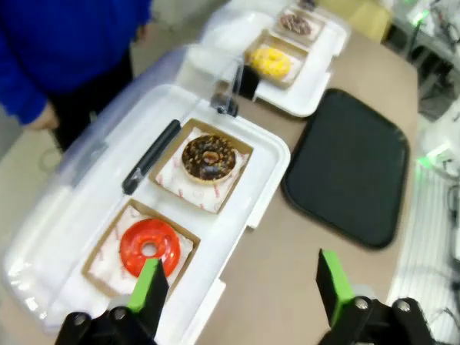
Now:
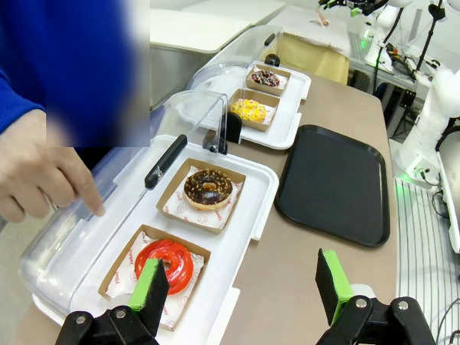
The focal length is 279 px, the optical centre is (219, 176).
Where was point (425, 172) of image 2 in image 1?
[448, 161]
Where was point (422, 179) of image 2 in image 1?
[443, 168]
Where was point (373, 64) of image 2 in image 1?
[414, 24]
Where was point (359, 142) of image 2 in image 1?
[387, 120]
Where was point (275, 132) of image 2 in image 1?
[297, 93]
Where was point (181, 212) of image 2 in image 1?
[176, 184]
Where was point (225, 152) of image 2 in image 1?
[234, 115]
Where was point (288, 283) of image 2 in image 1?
[278, 279]
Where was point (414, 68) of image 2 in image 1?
[456, 38]
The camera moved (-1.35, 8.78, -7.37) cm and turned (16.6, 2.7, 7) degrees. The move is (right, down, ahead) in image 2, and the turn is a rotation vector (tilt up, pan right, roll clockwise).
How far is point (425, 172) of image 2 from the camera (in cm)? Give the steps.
Match in image 1: (448, 161)
Lens distortion: too large to triangulate
Depth ≈ 82.1 cm
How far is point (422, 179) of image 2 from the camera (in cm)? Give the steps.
Match in image 1: (443, 168)
Lens distortion: too large to triangulate
Depth ≈ 82.6 cm
